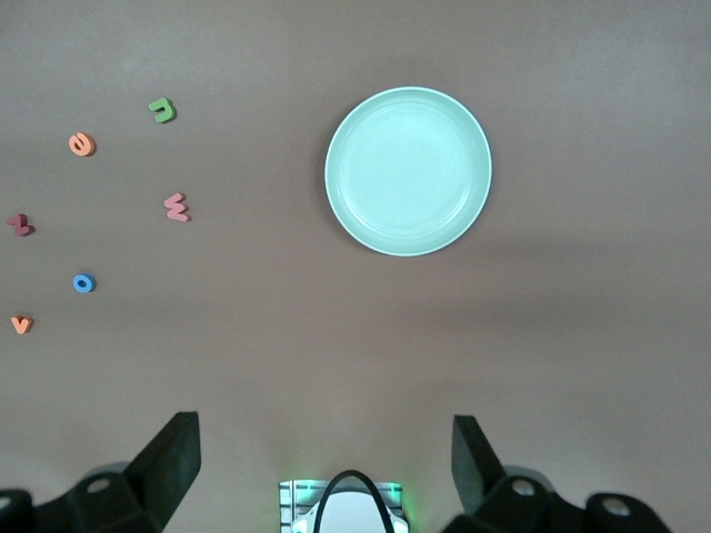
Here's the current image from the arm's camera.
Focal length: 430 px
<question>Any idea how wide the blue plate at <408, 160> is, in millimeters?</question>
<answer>Approx. 196 millimeters</answer>
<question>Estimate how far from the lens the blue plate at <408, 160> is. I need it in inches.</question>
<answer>Approx. 20.8 inches</answer>
